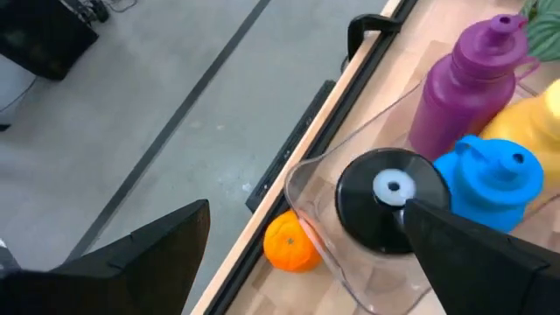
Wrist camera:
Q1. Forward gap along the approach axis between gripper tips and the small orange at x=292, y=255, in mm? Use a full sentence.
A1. The approach depth from the fingertips to the small orange at x=292, y=255 is about 170 mm.

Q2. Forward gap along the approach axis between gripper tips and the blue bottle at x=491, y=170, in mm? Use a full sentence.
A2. The approach depth from the fingertips to the blue bottle at x=491, y=170 is about 67 mm.

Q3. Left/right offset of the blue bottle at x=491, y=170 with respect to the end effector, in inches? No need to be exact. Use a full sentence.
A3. The TCP must translate sideways to align with the blue bottle at x=491, y=170, by 5 in right.

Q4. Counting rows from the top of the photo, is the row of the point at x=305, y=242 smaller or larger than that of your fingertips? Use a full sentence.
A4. The row number is larger for the point at x=305, y=242.

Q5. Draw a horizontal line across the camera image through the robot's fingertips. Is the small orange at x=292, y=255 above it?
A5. No.

